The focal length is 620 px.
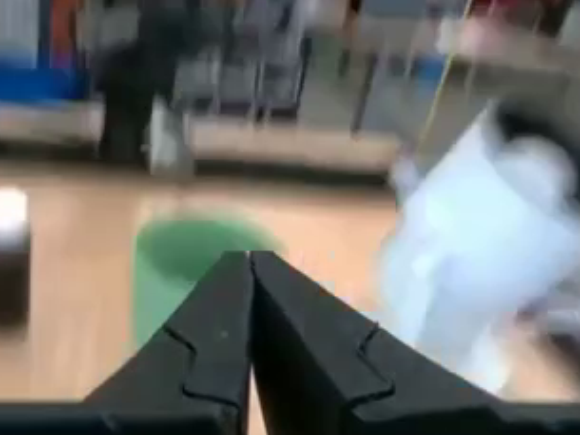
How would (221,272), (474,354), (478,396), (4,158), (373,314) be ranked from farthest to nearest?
(4,158) → (373,314) → (474,354) → (221,272) → (478,396)

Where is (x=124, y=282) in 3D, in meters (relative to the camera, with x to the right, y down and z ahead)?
(-0.139, 0.054, 0.508)

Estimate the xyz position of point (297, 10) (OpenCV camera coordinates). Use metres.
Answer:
(0.021, -0.717, 2.133)

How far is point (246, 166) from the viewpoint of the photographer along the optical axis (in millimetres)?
724

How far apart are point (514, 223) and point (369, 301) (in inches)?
7.93

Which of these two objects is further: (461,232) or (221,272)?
(461,232)

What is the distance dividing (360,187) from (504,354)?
0.890 feet

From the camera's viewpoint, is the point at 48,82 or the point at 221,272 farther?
the point at 48,82

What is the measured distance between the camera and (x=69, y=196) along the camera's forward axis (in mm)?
616

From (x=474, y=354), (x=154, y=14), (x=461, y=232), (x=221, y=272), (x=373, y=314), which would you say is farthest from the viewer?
(x=373, y=314)

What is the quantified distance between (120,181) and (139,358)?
62.9 centimetres

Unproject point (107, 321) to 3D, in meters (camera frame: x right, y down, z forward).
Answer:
(-0.139, 0.079, 0.460)

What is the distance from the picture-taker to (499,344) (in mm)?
538

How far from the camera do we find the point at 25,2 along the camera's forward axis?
224.5 centimetres

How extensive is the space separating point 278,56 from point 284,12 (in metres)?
0.153

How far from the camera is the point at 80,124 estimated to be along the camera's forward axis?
0.753 meters

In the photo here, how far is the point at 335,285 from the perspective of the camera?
570mm

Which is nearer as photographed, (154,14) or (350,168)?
(154,14)

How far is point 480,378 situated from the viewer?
476 millimetres

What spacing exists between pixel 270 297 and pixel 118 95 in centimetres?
59.8

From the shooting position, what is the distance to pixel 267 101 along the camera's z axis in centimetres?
226.4

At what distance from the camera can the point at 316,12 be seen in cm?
214.2

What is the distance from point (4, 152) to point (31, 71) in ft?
5.971
